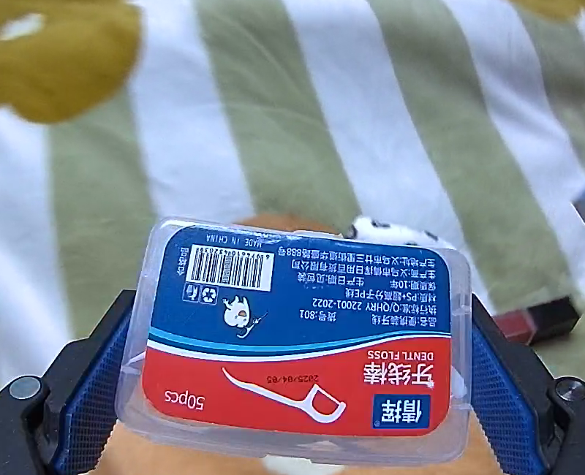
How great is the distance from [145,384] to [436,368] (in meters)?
0.062

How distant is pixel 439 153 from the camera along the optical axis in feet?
1.064

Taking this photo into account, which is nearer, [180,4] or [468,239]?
[468,239]

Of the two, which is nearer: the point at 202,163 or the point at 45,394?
the point at 45,394

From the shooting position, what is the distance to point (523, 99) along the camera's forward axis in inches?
13.47

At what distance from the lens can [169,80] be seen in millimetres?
316

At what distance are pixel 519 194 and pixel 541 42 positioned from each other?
156 mm

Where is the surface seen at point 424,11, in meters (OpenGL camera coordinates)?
(0.113, 0.190, -0.337)

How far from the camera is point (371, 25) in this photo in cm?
33.1

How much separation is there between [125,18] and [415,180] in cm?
27.3

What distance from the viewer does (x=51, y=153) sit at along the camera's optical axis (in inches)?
11.34

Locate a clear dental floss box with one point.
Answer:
[300, 340]

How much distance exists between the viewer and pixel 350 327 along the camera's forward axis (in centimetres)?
9.4

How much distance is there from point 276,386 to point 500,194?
0.933 ft

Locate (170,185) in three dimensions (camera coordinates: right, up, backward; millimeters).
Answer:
(-83, 34, -295)

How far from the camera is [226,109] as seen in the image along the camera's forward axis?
0.317 meters

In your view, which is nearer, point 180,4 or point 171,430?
point 171,430

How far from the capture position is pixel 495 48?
0.336m
